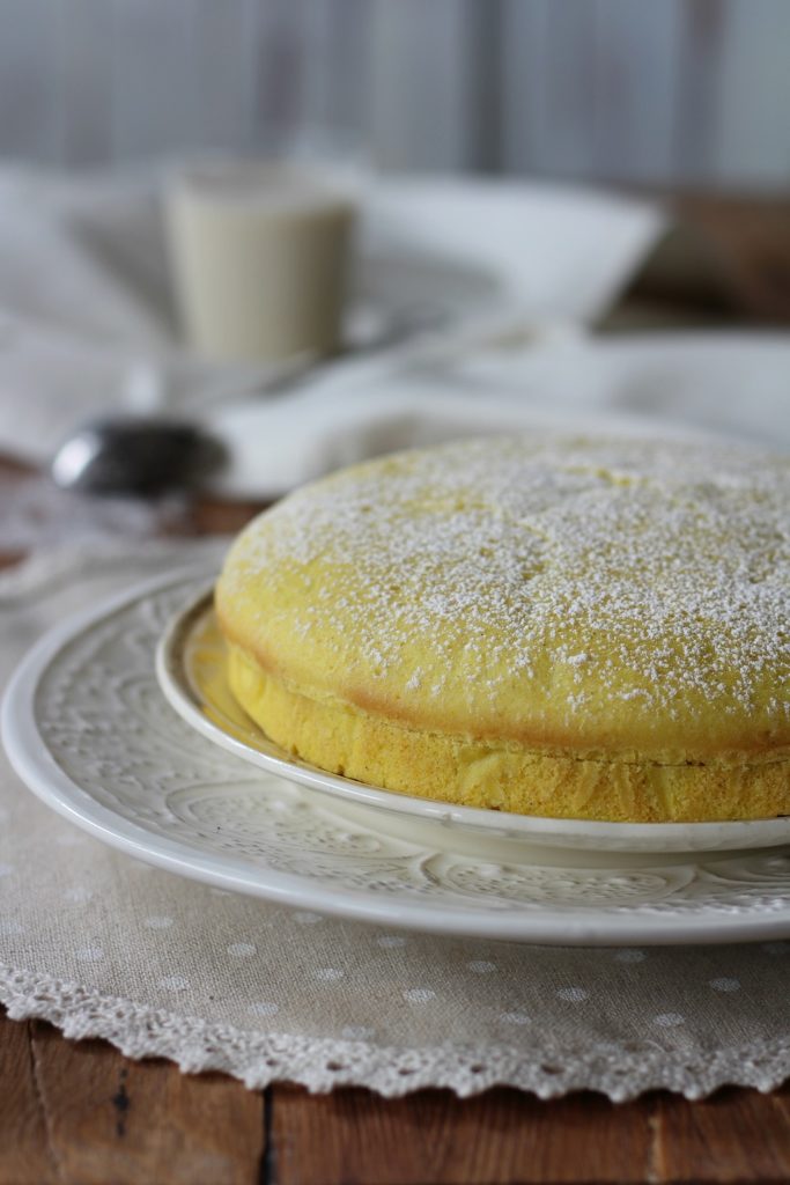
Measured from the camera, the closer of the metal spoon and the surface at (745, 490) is the surface at (745, 490).
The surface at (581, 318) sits 915 mm from the camera.
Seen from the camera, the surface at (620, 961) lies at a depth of 512 mm.
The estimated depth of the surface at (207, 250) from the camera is 917 mm.
